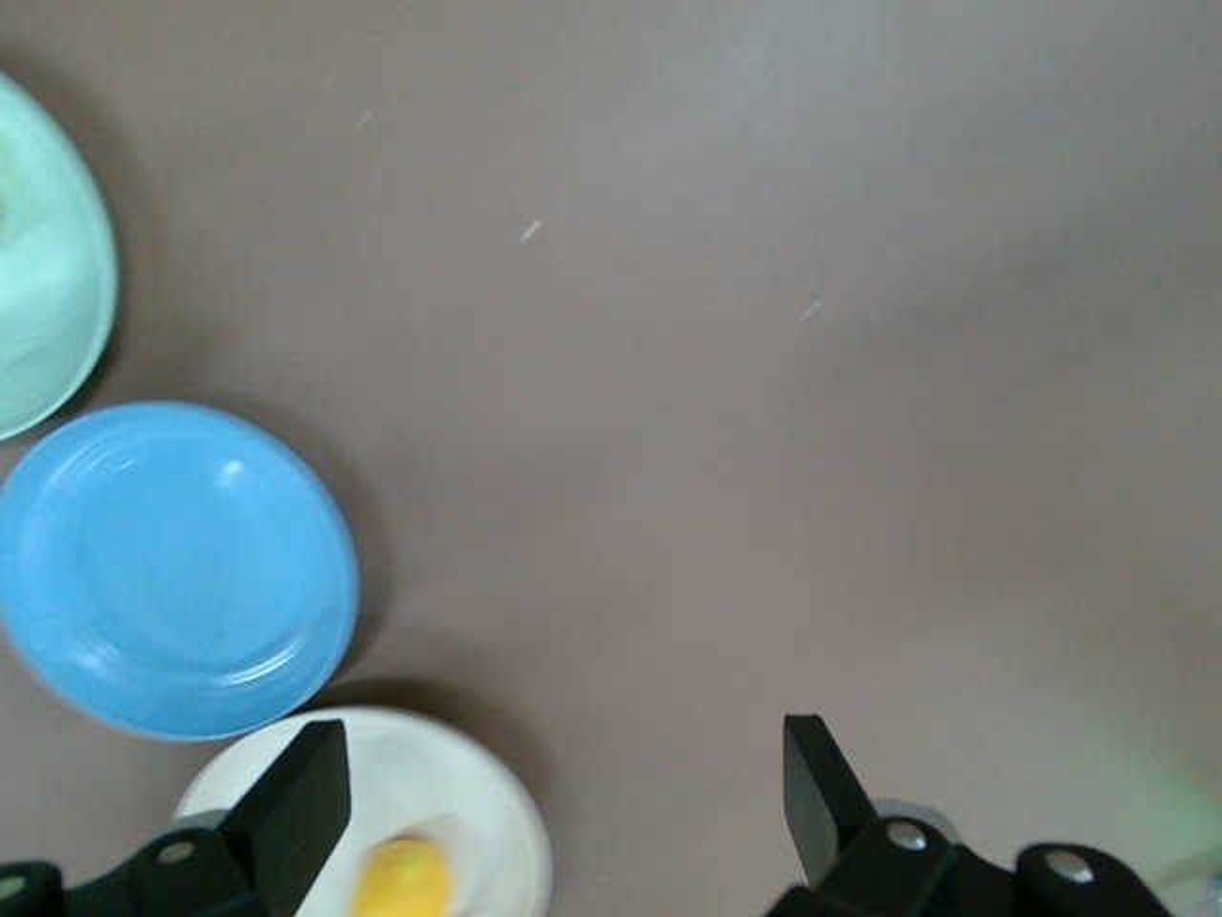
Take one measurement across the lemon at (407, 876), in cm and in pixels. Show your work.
True span ≈ 5.1 cm
Opposite edges: (359, 876), (449, 876)
Span in the image = 449 − 359 = 90 px
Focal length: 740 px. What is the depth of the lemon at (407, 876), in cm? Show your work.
Distance = focal length × true span ÷ span in the image = 740 × 5.1 ÷ 90 = 41.9 cm
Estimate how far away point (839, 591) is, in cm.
44.9
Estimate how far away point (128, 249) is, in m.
0.386
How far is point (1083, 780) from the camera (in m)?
0.487
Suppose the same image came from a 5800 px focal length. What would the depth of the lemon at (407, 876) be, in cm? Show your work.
Distance = focal length × true span ÷ span in the image = 5800 × 5.1 ÷ 90 = 328.7 cm
